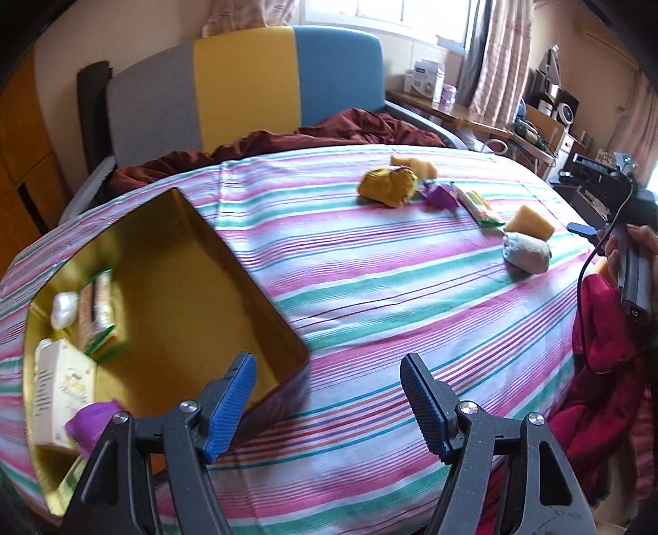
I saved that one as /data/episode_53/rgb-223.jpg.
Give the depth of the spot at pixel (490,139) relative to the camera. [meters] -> Depth: 0.909 metres.
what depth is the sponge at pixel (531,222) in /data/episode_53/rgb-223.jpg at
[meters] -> Around 0.257 metres.
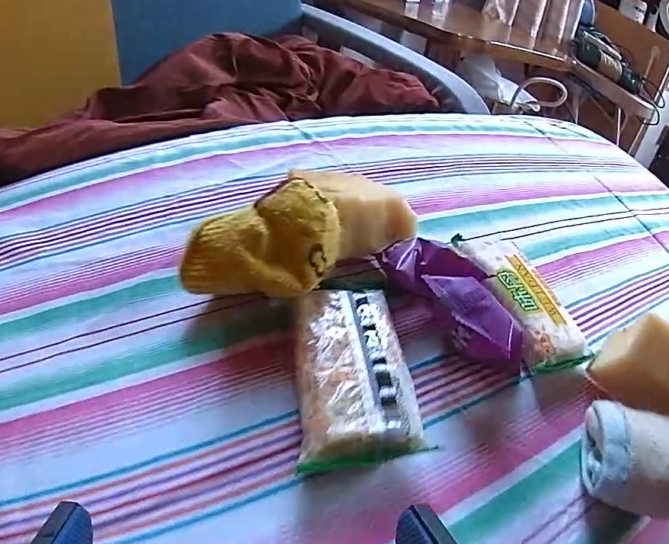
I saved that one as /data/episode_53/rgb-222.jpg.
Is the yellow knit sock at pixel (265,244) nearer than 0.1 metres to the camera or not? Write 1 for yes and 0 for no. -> 0
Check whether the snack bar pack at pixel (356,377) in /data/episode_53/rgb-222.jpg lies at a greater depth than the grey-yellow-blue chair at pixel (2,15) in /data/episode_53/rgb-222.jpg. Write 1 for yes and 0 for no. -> 0
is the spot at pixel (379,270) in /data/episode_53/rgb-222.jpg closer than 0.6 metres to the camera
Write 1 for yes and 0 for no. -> 1
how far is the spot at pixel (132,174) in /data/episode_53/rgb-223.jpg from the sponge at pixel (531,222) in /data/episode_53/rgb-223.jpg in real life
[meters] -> ~0.753 metres
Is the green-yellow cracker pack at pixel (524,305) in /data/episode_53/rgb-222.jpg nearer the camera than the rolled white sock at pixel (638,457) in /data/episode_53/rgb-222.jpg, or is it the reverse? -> The rolled white sock is nearer.
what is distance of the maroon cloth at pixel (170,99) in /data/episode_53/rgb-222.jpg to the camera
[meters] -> I'd estimate 0.461 metres.
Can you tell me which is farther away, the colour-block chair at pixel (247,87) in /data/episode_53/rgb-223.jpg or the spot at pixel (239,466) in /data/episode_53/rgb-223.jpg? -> Probably the colour-block chair at pixel (247,87) in /data/episode_53/rgb-223.jpg.
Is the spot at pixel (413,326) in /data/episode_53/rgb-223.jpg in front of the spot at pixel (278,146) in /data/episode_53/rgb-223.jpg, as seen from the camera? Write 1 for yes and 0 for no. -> 1
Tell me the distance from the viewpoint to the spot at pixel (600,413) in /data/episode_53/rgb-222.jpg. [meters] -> Close to 0.203 metres.
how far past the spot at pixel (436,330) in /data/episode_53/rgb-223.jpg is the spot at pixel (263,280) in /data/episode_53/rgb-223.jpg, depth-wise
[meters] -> The gap is 0.032 metres.
